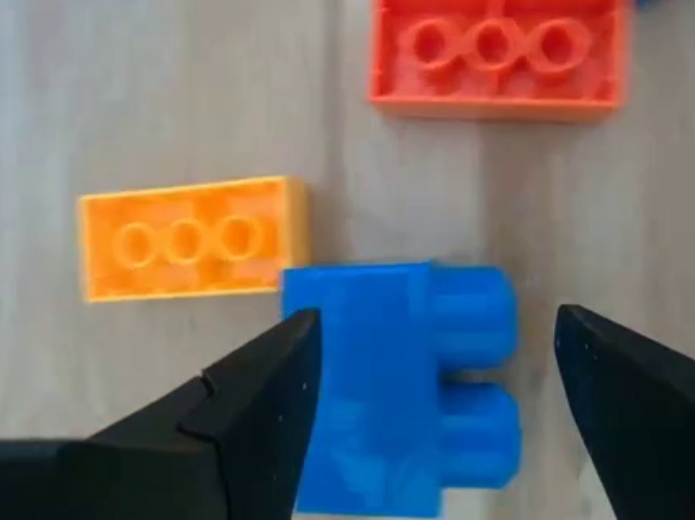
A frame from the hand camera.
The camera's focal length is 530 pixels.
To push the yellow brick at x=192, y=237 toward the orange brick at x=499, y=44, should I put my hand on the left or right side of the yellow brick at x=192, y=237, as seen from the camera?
left

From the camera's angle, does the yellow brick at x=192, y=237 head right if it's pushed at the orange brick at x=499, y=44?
yes

